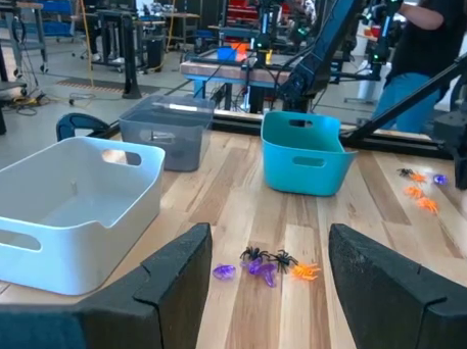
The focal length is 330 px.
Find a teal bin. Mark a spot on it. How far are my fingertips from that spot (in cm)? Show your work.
Where the fingertips would meet: at (274, 241), depth ≈ 11.0 cm
Teal bin: at (308, 160), depth ≈ 48.3 cm
Ahead = object depth - fingertip depth = 48.3 - 11.0 = 37.3 cm
Right of the fingertips ≈ 8.4 cm
Down from the fingertips ≈ -5.3 cm
Distance = sqrt(ahead^2 + right^2 + down^2) = sqrt(37.3^2 + 8.4^2 + (-5.3)^2) = 38.6 cm
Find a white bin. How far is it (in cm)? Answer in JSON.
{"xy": [53, 217], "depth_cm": 40.6}
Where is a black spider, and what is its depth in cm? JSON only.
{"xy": [283, 258], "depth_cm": 37.2}
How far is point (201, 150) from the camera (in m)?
0.55
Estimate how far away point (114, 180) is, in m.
0.45
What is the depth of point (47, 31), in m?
4.90
